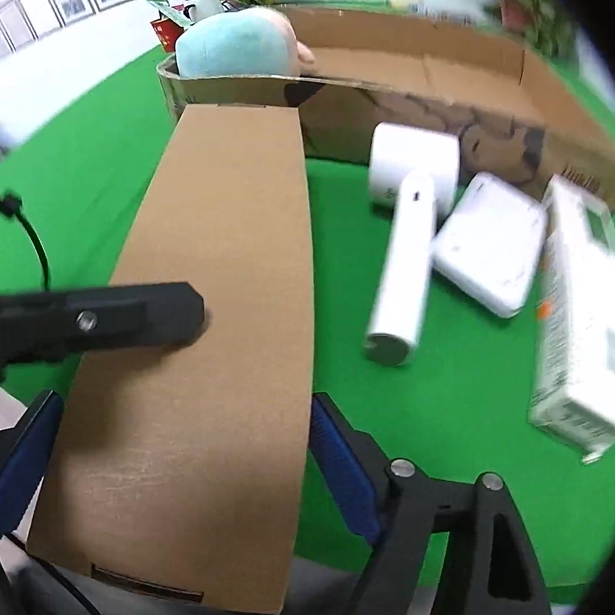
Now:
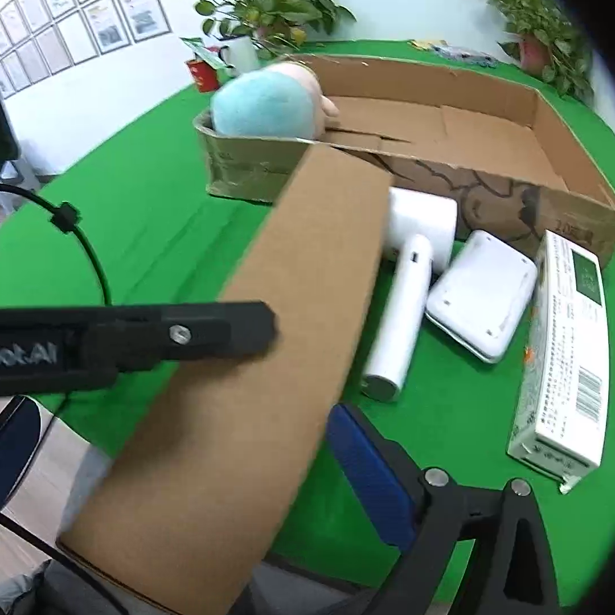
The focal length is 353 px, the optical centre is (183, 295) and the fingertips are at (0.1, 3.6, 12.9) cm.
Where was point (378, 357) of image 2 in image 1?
[384, 313]
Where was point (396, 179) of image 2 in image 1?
[387, 115]
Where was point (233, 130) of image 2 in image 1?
[200, 70]
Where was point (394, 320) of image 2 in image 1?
[399, 269]
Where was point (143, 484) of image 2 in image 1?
[79, 481]
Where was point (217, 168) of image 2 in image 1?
[183, 114]
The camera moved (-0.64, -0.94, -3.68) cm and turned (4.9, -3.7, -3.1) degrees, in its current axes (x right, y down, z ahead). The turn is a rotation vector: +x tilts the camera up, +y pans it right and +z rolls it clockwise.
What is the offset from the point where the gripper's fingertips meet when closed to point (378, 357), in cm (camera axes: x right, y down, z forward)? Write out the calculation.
In image 1: (384, 313)
Lens distortion: large, but it mostly cancels out here
Corrected for the turn = (384, 313) rotated by (-4.9, 3.7, 3.1) degrees = (415, 357)
Disparity in x = 415 - 378 = 37 px
Pixels from centre = 415 - 183 = 232 px
Depth = (focal length · move right - pixels from centre · move ahead) / disparity = (353 · (-0.64) - 232 · (-3.68)) / 37 = (-225.92 - (-853.76)) / 37 = 627.84 / 37 = 17.0 cm
Right of the camera ≈ 10.7 cm
Down from the camera ≈ 3.4 cm
Offset = (right, down, depth) - fingertips = (10.7, 3.4, 17.0) - (0.1, 3.6, 12.9) = (10.6, -0.2, 4.1) cm
Would the fingertips close on that exact spot? no
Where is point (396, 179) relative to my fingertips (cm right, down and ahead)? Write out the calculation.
In image 1: (387, 115)
Lens distortion: too large to triangulate
Depth by eye ≈ 23.3 cm
Right of the camera ≈ 17.0 cm
Down from the camera ≈ -9.3 cm
Offset = (right, down, depth) - fingertips = (17.0, -9.3, 23.3) - (0.1, 3.6, 12.9) = (16.9, -12.9, 10.4) cm
Would the fingertips close on that exact spot? no
